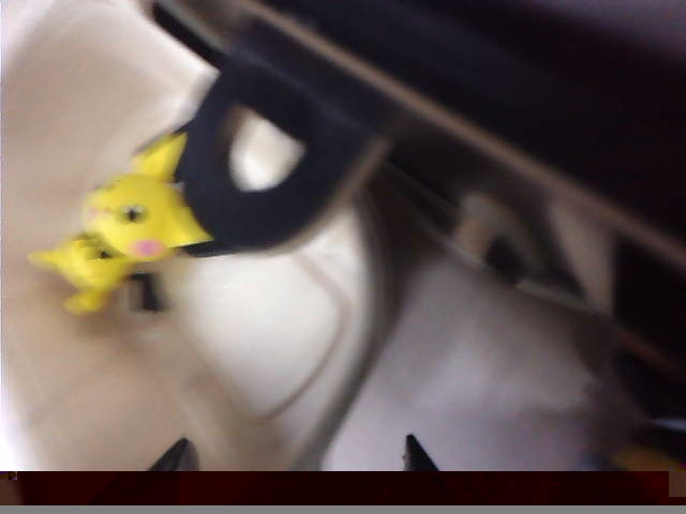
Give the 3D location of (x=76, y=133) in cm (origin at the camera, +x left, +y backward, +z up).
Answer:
(10.4, -18.7, 4.7)

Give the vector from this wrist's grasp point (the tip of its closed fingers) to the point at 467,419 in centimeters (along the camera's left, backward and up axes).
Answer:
(-4.0, -3.2, -0.6)

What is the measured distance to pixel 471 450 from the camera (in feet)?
0.413

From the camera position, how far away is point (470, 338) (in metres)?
0.132

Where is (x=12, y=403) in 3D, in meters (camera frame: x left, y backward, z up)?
(0.096, -0.140, -0.042)

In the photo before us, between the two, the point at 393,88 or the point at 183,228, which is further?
the point at 183,228

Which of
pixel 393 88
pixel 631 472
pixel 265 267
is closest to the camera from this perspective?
pixel 393 88

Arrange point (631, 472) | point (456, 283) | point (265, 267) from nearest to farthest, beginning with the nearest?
point (631, 472) < point (456, 283) < point (265, 267)

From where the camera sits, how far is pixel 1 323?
0.161m

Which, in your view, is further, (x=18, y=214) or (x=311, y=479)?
(x=18, y=214)

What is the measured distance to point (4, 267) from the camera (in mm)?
178

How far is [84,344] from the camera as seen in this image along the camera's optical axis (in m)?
0.170

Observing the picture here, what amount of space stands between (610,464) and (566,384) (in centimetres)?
1.9

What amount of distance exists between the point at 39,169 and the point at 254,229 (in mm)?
150

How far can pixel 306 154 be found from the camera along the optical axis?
0.074 meters

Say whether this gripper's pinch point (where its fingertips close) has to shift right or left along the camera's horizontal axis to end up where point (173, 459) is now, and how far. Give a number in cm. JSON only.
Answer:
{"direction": "left", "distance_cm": 2.2}

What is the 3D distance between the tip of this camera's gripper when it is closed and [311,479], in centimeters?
5.3

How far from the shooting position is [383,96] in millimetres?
68

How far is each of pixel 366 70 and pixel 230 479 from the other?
13.2 centimetres

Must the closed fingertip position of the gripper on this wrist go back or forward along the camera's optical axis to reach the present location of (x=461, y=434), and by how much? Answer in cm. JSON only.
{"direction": "forward", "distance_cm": 3.2}

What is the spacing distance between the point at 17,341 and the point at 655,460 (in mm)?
183

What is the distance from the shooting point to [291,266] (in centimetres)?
16.0

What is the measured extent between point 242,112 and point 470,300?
0.267 ft

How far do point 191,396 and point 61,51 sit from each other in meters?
0.131

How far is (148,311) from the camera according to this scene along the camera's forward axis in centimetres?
18.5

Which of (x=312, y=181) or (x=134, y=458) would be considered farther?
(x=134, y=458)

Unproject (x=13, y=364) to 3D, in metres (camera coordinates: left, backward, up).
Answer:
(0.104, -0.151, -0.034)
